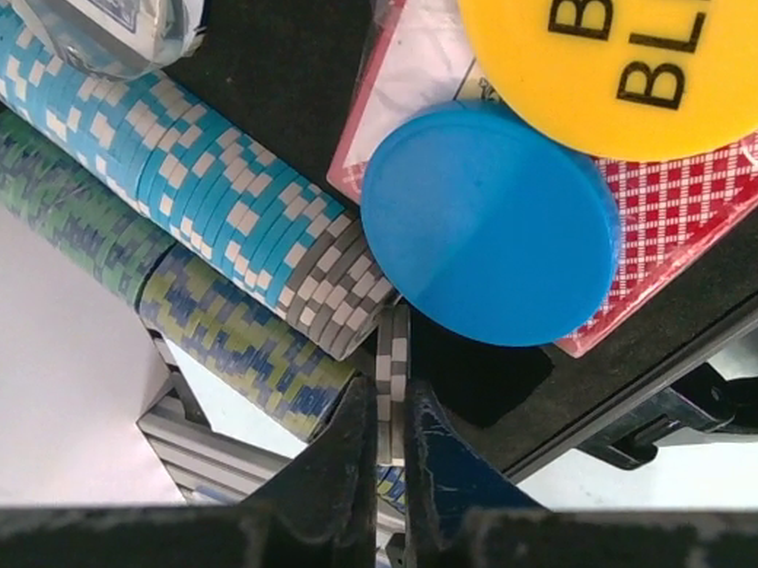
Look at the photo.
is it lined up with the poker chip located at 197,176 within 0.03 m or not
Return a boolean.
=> False
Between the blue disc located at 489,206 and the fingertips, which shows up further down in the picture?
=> The fingertips are further down in the picture.
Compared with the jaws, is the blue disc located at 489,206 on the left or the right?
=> To grasp the blue disc located at 489,206, the jaws have to slide right.
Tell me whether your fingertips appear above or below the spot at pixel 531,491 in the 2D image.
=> In the 2D image, the fingertips are above the spot at pixel 531,491.
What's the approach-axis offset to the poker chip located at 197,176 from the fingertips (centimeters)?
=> The poker chip located at 197,176 lies ahead of the gripper tips, along the gripper axis, by 3.7 cm.
